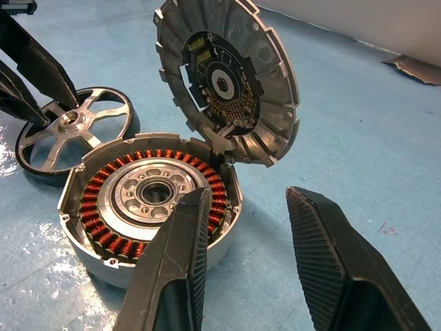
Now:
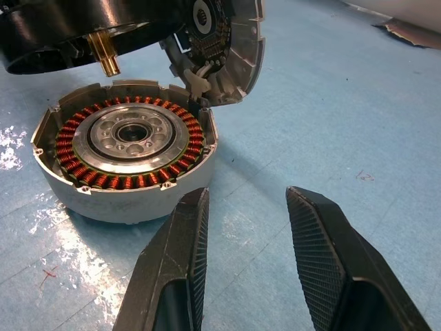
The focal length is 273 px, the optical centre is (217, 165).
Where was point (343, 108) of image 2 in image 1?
[360, 153]
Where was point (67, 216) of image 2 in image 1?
[89, 279]
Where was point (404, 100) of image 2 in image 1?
[421, 143]
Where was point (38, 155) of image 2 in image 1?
[64, 222]
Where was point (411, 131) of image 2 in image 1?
[431, 177]
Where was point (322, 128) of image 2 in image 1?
[341, 176]
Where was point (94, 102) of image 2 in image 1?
[116, 157]
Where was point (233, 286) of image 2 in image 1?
out of view
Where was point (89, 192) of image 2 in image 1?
[116, 266]
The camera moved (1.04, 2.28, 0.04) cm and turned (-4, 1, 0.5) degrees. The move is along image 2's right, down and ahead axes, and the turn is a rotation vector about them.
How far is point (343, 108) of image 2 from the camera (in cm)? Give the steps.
In image 1: (360, 153)
Lens distortion: small
Without the rotation = (360, 153) rotated by (4, -1, -0.5) degrees = (355, 133)
Shift in y = 133 - 108 = 25 px
Pixels from centre = 133 - 165 = -32 px
Depth = (focal length × move down - pixels from centre × move ahead) / shift = (273 × 2.28 - (-32) × 0.04) / 25 = (622.44 - (-1.28)) / 25 = 623.72 / 25 = 24.9 cm
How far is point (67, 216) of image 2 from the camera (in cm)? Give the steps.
In image 1: (89, 279)
Lens distortion: small
Without the rotation = (89, 279) rotated by (4, -1, -0.5) degrees = (88, 259)
Shift in y = 259 - 216 = 43 px
Pixels from centre = 259 - 165 = 94 px
Depth = (focal length × move down - pixels from centre × move ahead) / shift = (273 × 2.28 - 94 × 0.04) / 43 = (622.44 - 3.76) / 43 = 618.68 / 43 = 14.4 cm
